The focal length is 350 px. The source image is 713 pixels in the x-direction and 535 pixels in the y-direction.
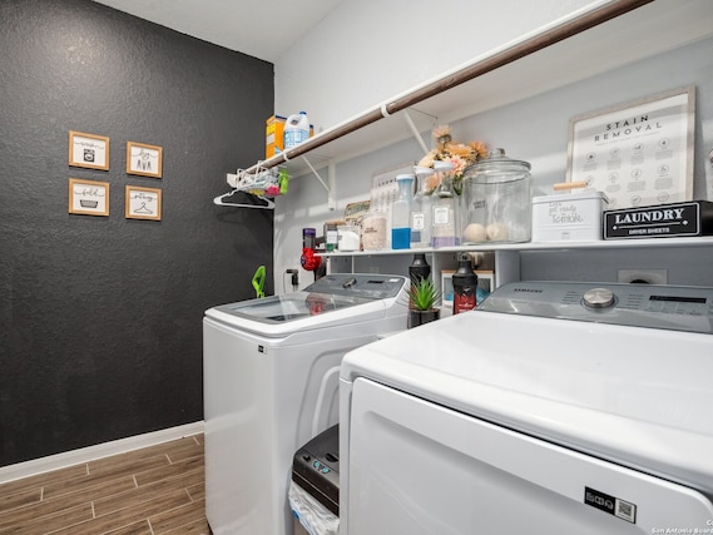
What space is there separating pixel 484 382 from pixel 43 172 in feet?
8.69

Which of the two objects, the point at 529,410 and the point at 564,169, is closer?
the point at 529,410

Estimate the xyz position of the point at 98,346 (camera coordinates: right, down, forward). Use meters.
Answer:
(-1.62, 0.49, 2.21)

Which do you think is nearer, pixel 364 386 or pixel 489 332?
pixel 364 386

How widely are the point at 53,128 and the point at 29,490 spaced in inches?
80.0

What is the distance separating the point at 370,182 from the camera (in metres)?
2.02

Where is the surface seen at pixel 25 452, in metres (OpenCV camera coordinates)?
(-1.88, 1.05, 2.01)

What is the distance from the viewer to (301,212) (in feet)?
8.58

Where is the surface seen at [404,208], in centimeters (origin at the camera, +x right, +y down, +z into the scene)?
(21, -26, 153)

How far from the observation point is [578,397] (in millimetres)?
522

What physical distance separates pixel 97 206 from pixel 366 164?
67.2 inches

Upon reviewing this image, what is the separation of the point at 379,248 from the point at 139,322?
175 cm

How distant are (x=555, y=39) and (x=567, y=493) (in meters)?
1.07

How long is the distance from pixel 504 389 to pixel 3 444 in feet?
8.94

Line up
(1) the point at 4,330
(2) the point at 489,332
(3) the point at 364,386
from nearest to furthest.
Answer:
(3) the point at 364,386 → (2) the point at 489,332 → (1) the point at 4,330

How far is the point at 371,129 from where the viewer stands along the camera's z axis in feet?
5.74

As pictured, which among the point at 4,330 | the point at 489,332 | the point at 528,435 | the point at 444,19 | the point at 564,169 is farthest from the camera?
the point at 4,330

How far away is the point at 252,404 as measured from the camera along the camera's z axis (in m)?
1.14

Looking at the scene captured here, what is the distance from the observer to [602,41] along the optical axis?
1024 millimetres

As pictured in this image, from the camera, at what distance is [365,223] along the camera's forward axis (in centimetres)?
169

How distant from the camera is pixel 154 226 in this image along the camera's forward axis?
240 cm

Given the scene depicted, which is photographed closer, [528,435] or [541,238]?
[528,435]

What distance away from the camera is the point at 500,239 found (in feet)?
3.83
